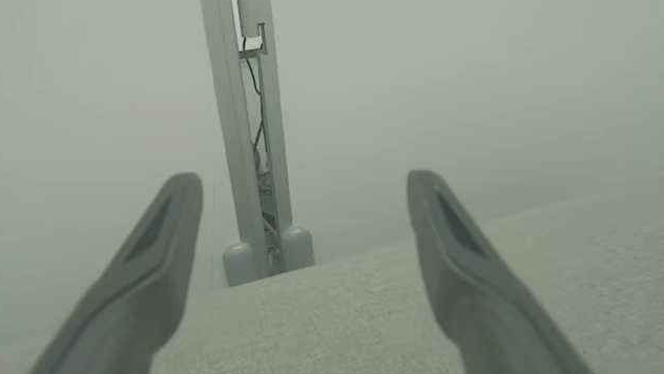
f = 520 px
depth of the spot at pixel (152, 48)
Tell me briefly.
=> Looks like 0.531 meters.
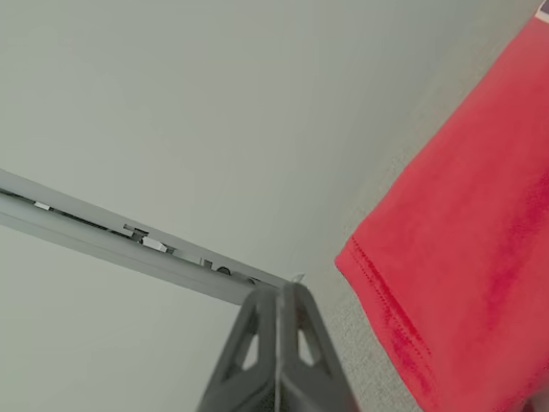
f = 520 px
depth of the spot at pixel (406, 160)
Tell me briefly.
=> Looks like 0.366 meters.
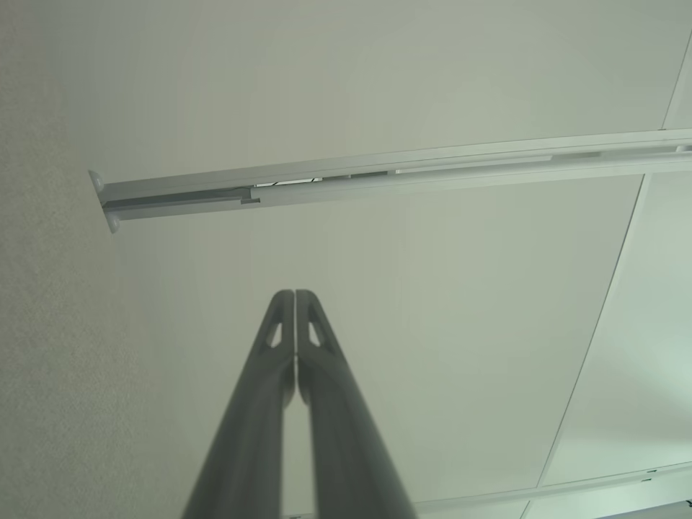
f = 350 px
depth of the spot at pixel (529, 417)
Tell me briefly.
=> Looks like 1.095 meters.
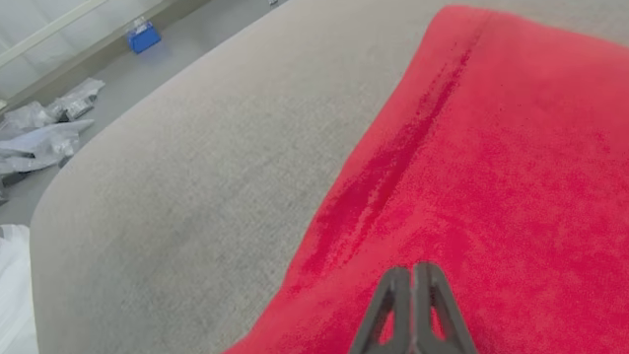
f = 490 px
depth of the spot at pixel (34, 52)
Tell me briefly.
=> Looks like 1.936 meters.
